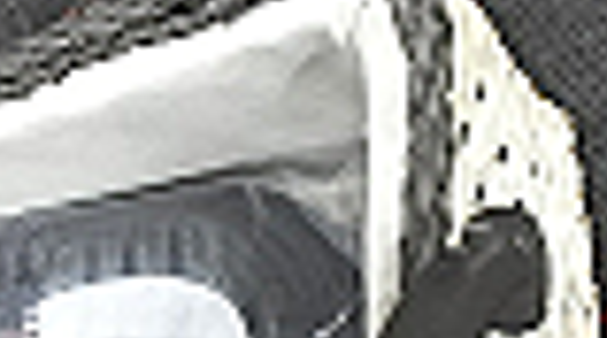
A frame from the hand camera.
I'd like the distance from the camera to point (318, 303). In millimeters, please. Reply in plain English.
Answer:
Seen from the camera, point (318, 303) lies at a depth of 225 mm.
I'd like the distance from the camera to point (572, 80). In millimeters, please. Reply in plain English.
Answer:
Seen from the camera, point (572, 80) lies at a depth of 285 mm.
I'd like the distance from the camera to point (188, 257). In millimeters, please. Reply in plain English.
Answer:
Seen from the camera, point (188, 257) lies at a depth of 256 mm.
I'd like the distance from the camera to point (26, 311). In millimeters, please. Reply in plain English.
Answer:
Seen from the camera, point (26, 311) lies at a depth of 304 mm.
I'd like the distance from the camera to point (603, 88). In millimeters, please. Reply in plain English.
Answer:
Seen from the camera, point (603, 88) lies at a depth of 279 mm.
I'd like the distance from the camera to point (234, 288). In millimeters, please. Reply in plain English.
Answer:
Seen from the camera, point (234, 288) lies at a depth of 244 mm.
